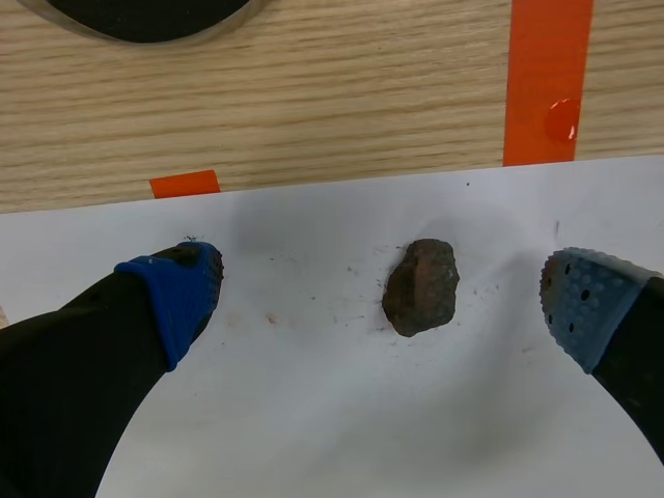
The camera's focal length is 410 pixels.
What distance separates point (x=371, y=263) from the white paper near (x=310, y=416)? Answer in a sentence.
That's roughly 6.6 centimetres.

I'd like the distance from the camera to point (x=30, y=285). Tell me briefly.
13.2 centimetres, roughly.

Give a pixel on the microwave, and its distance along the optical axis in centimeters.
This image doesn't seem to have a microwave in it.

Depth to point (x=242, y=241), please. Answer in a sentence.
It's about 12.6 centimetres away.

